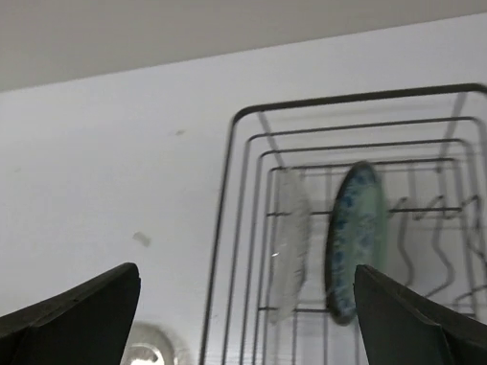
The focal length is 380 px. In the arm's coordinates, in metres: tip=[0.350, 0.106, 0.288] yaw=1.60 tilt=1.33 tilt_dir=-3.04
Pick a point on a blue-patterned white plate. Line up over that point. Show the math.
Blue-patterned white plate: at (356, 237)
Going straight down, the gripper lands at: (326, 352)
Error right in the image: about 0.042 m
Error up in the image: about 0.095 m
Image right, in the arm's axes = (cos(yaw), sin(yaw)) = (cos(1.60), sin(1.60)) = (-0.029, 1.000)
Image up, in the arm's axes = (-sin(yaw), cos(yaw)) = (-1.000, -0.029)
Move = error right * image right + error up * image up = 0.042 * (-0.029, 1.000) + 0.095 * (-1.000, -0.029) = (-0.096, 0.039) m
Goal = tip + move = (0.350, 0.106) + (-0.096, 0.039) = (0.254, 0.145) m
Distance to move = sqrt((-0.096)^2 + 0.039^2) = 0.104 m
Lined up to begin with (within 0.02 m)? 0.104 >= 0.02, so no
